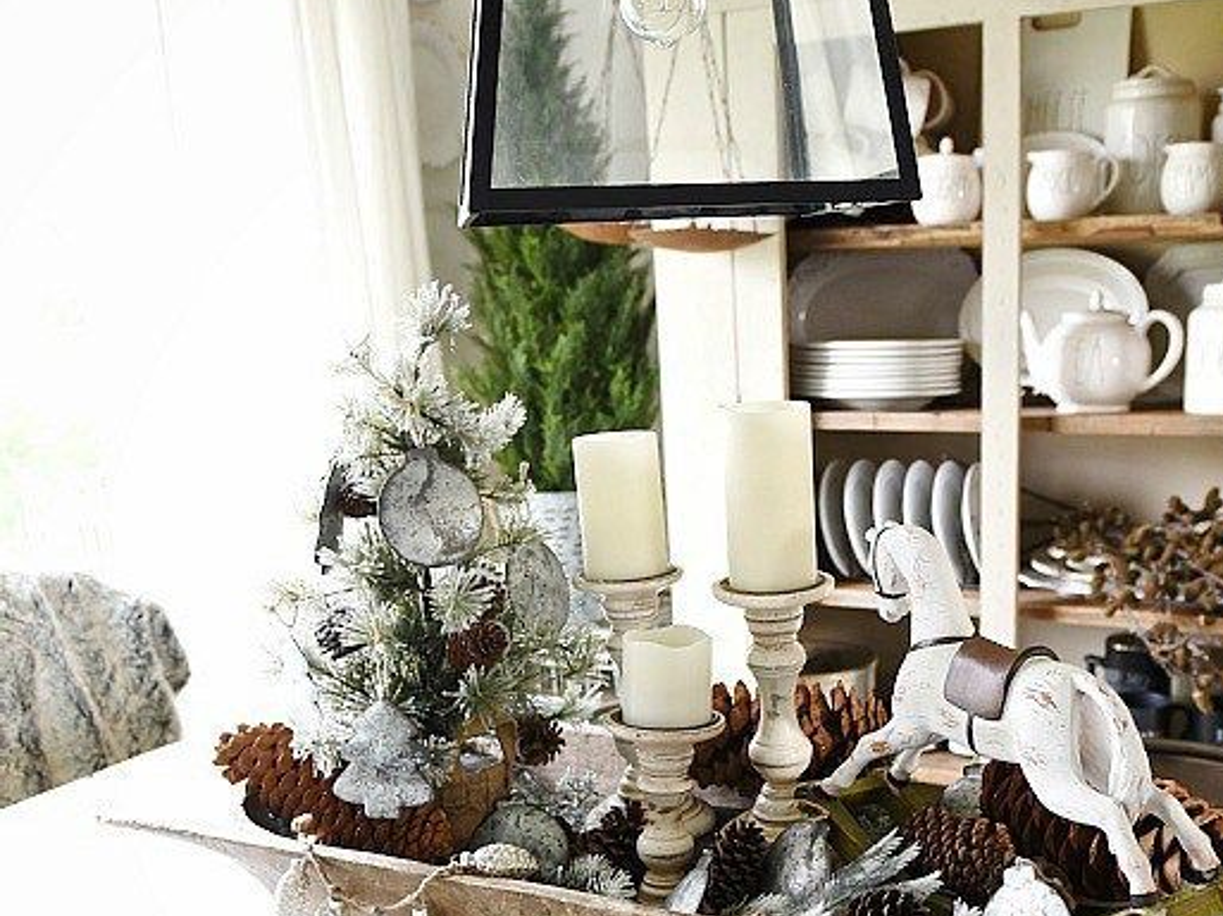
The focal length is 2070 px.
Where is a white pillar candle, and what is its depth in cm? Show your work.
Position in the image: (771, 494)
Opposite edges: (768, 399), (771, 590)
Apparent size = √((771 − 768)² + (590 − 399)²) = 191 px
Physical size ≈ 15.9 cm
Depth = focal length × physical size / apparent size = 2070 × 15.9 / 191 = 172.3 cm
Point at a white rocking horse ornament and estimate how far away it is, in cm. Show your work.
Position in the image: (1026, 723)
Opposite edges: (873, 576), (1217, 871)
Apparent size = √((1217 − 873)² + (871 − 576)²) = 453 px
Physical size ≈ 32.7 cm
Depth = focal length × physical size / apparent size = 2070 × 32.7 / 453 = 149.4 cm
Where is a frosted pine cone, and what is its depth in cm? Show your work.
Position in the image: (320, 802)
Opposite edges: (215, 750), (449, 857)
Apparent size = √((449 − 215)² + (857 − 750)²) = 257 px
Physical size ≈ 22.0 cm
Depth = focal length × physical size / apparent size = 2070 × 22.0 / 257 = 177.2 cm
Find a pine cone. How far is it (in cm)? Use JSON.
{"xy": [1095, 850], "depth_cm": 151.1}
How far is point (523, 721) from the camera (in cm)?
182.4
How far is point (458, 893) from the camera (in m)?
1.634
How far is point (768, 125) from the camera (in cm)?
150.3
